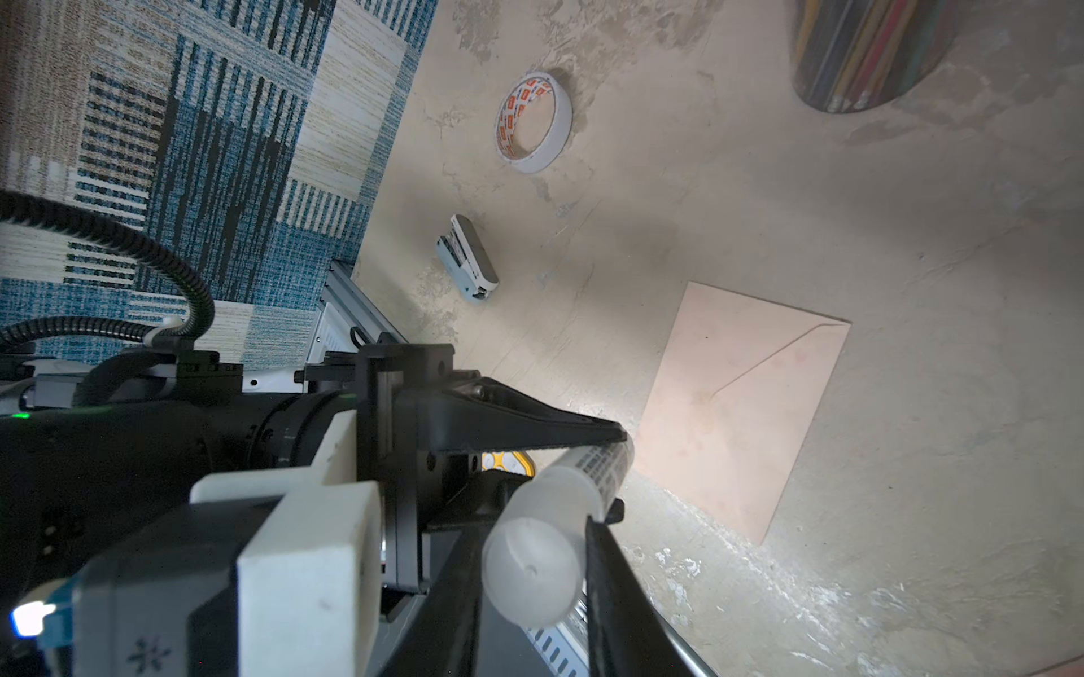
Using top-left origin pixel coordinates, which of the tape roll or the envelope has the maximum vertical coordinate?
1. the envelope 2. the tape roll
1
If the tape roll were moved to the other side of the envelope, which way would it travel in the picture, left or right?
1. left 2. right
2
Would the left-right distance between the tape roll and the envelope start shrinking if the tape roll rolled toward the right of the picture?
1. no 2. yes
2
